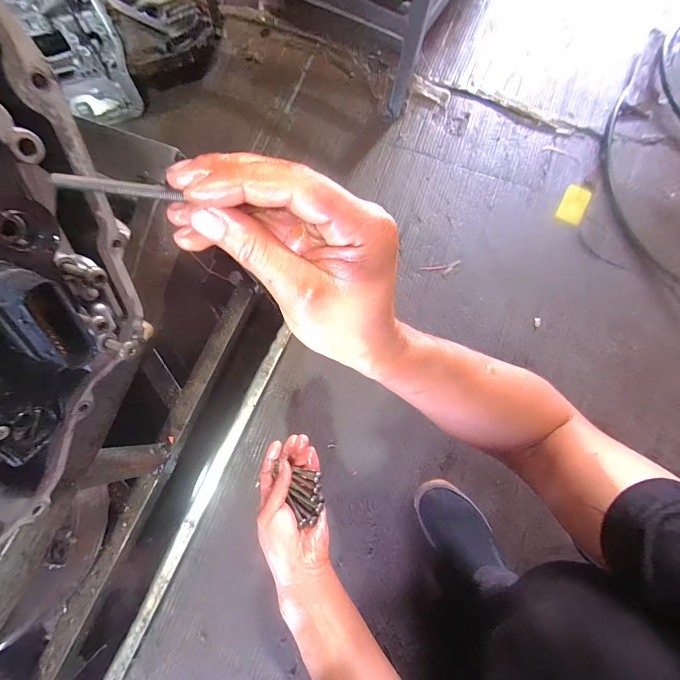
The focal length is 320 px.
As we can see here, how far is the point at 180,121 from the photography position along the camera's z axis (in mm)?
709

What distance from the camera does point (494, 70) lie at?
786mm

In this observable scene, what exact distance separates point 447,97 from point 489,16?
333 mm

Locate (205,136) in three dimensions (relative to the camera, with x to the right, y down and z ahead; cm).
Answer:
(-28.9, -43.9, 69.7)

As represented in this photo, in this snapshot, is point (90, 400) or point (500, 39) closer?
point (90, 400)

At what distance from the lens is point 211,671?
529mm

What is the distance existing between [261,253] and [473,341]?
22.08 inches

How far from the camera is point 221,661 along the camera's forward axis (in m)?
0.533

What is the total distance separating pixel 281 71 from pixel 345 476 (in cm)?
92.1

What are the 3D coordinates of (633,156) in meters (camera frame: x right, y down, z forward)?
(0.653, -0.409, 0.721)

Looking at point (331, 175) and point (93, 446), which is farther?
point (331, 175)

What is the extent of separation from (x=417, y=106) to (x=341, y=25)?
275 millimetres

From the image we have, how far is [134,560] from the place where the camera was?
1.673 feet

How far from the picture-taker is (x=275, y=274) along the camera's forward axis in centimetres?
15.9

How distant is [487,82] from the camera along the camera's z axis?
776 mm

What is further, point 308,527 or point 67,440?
point 308,527

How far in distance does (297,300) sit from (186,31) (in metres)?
0.866

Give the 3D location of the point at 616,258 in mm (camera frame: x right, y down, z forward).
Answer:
(545, -161, 638)

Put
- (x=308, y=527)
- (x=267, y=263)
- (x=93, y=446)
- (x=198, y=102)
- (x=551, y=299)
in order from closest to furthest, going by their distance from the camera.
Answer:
(x=267, y=263) → (x=93, y=446) → (x=308, y=527) → (x=551, y=299) → (x=198, y=102)

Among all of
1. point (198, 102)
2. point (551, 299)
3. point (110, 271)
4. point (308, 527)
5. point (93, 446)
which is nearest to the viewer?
point (110, 271)

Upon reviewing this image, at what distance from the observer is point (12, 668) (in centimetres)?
39.2

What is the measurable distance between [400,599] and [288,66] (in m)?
1.138

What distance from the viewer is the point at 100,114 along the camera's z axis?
28.99 inches
